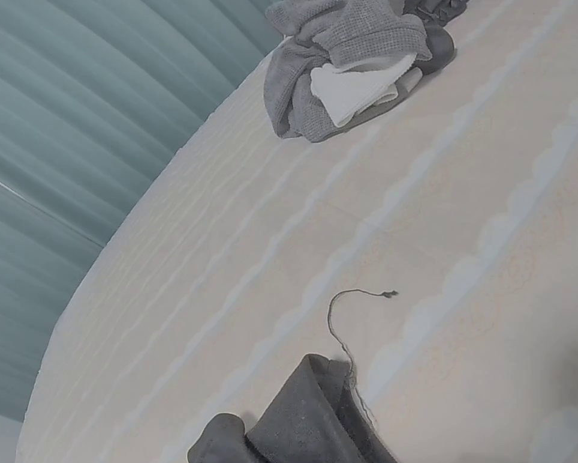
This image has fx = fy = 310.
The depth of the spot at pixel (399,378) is 12.6 cm.
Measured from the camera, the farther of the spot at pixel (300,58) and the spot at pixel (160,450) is the spot at pixel (300,58).
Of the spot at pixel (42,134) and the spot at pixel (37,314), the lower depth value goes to the spot at pixel (42,134).
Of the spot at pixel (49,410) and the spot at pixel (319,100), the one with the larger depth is the spot at pixel (49,410).
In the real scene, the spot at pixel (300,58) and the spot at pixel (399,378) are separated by 35.8 cm, point to point.
